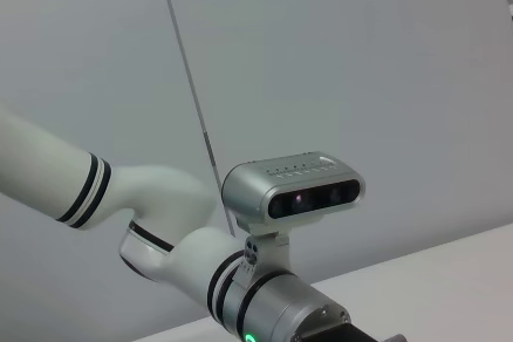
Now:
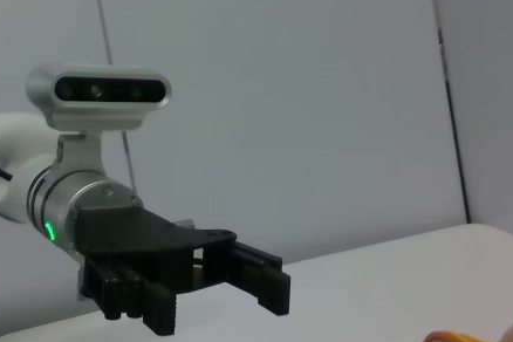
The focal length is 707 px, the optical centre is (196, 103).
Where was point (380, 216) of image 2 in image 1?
[468, 208]
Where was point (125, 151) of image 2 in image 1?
[212, 164]
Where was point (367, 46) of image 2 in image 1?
[441, 41]
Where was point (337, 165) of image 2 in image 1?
[421, 162]
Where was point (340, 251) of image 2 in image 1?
[430, 245]
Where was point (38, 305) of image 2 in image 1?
[144, 315]
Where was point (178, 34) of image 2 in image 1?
[253, 49]
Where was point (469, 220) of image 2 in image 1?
out of view
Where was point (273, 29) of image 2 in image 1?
[345, 35]
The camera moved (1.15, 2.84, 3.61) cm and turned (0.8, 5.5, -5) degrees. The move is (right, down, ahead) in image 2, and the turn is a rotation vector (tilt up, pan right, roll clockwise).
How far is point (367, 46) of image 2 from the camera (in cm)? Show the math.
Same point in image 1: (441, 41)
Lens distortion: small
Without the rotation = (441, 41) rotated by (-0.8, -5.5, 5) degrees = (371, 71)
Disparity in y = 71 − 46 = 25 px
Pixels from centre = 71 − 103 = -32 px
Depth = (focal length × move down − pixels from centre × move ahead) ÷ disparity = (707 × 2.84 − (-32) × 3.61) ÷ 25 = (2007.88 − (-115.52)) ÷ 25 = 2123.4 ÷ 25 = 84.9 cm
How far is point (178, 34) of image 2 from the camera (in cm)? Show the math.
Same point in image 1: (253, 49)
Lens distortion: small
Without the rotation = (253, 49) rotated by (-0.8, -5.5, 5) degrees = (189, 61)
Disparity in y = 61 − 34 = 27 px
Pixels from centre = 61 − 103 = -42 px
Depth = (focal length × move down − pixels from centre × move ahead) ÷ disparity = (707 × 2.84 − (-42) × 3.61) ÷ 27 = (2007.88 − (-151.62)) ÷ 27 = 2159.5 ÷ 27 = 80.0 cm
